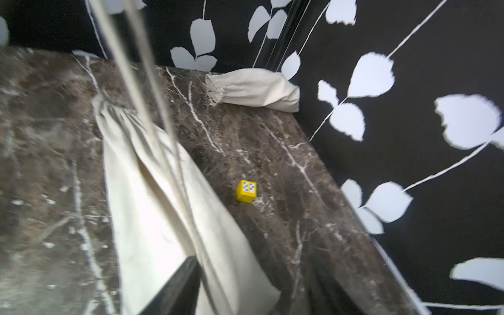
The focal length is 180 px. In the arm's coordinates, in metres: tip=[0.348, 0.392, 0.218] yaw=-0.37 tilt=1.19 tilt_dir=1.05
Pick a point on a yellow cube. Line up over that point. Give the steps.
Yellow cube: at (247, 187)
Spot straight below the gripper: (196, 296)
Offset right in the picture ≈ 0.058 m
Offset up in the picture ≈ 0.154 m
Picture right, in the arm's axes = (cos(yaw), sin(yaw)) = (cos(-0.37), sin(-0.37)) = (0.932, -0.362)
Picture up, in the arm's axes = (-sin(yaw), cos(yaw)) = (0.362, 0.932)
Move = offset right · picture right + offset up · picture up = 0.058 · (0.932, -0.362) + 0.154 · (0.362, 0.932) = (0.110, 0.123) m
New position = tip + move = (0.348, 0.392) + (0.110, 0.123) = (0.458, 0.515) m
Length of the move = √(0.110² + 0.123²) = 0.165 m
Lined up before moving (within 0.02 m)? 0.165 ≥ 0.02, so no
